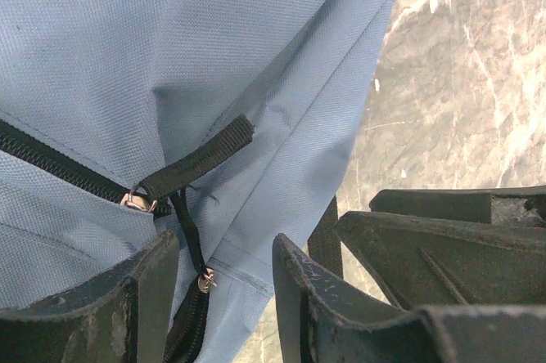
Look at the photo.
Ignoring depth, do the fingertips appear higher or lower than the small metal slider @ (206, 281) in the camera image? higher
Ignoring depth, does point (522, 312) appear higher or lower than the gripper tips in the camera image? lower
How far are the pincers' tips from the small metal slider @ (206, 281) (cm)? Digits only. 3.0
